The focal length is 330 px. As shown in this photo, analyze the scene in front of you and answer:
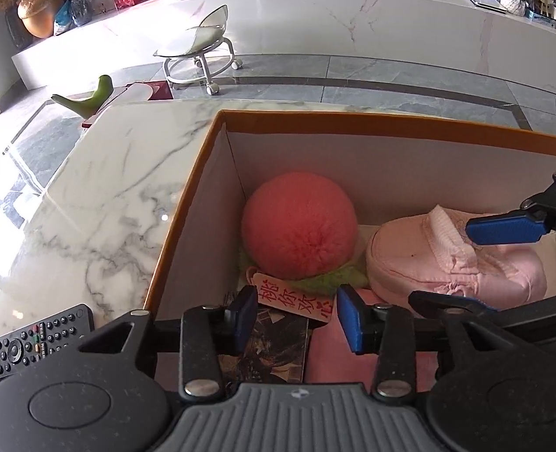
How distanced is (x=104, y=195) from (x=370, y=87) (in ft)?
3.32

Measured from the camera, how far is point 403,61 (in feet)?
3.80

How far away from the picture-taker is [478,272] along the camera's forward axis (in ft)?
0.53

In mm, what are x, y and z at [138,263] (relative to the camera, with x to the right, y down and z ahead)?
(-123, 34, 269)

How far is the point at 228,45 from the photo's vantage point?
1145 millimetres

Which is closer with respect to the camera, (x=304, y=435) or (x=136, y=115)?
(x=304, y=435)

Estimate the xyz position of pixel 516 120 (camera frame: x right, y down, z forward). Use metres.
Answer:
(0.860, -0.380, 0.910)

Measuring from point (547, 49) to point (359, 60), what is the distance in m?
0.85

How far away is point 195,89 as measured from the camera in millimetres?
1173

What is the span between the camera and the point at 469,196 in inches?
8.28

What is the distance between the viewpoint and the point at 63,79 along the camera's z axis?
4.967 feet

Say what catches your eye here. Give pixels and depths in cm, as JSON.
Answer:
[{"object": "orange-rimmed box", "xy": [385, 128], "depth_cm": 18.0}, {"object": "plush peach", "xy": [298, 229], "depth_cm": 19.6}, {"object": "paper tag", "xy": [293, 299], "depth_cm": 20.6}, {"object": "small wheeled stool", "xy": [197, 50], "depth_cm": 101.4}, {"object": "dark booklet", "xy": [272, 347], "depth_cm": 19.4}, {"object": "pink pouch", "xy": [429, 264], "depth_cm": 17.9}]

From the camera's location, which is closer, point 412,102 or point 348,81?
point 412,102

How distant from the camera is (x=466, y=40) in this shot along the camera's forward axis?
985 millimetres

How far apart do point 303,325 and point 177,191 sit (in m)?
0.19

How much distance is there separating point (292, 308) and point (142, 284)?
134mm

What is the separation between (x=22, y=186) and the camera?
1.05 m

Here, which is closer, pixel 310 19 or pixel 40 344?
pixel 40 344
